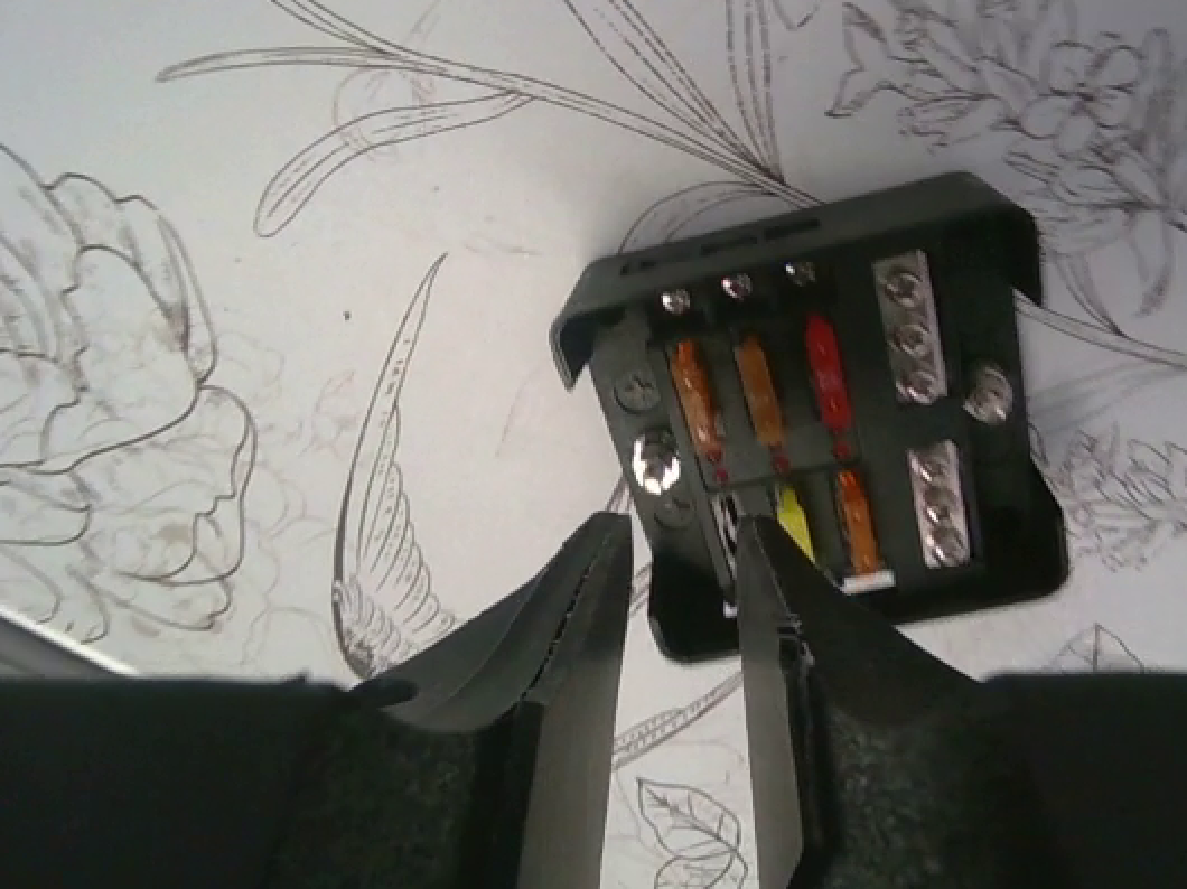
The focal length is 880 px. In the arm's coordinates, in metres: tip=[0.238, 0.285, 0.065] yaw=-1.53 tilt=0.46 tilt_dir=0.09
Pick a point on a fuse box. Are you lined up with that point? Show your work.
Fuse box: pixel (825, 424)
Where the gripper would land: (672, 452)
Offset right in the image ~ 0.030 m
Offset up in the image ~ 0.008 m
Image right, in the arm's axes = (cos(yaw), sin(yaw)) = (cos(-1.53), sin(-1.53)) = (0.041, -0.999)
Image up, in the arm's axes = (-sin(yaw), cos(yaw)) = (0.999, 0.041)
Move = offset right * image right + offset up * image up = 0.030 * (0.041, -0.999) + 0.008 * (0.999, 0.041) = (0.009, -0.030) m
Goal = tip + move = (0.238, 0.285) + (0.009, -0.030) = (0.247, 0.255) m
Length of the move = sqrt(0.009**2 + (-0.030)**2) = 0.031 m
Lined up (within 0.02 m)? 0.031 >= 0.02, so no
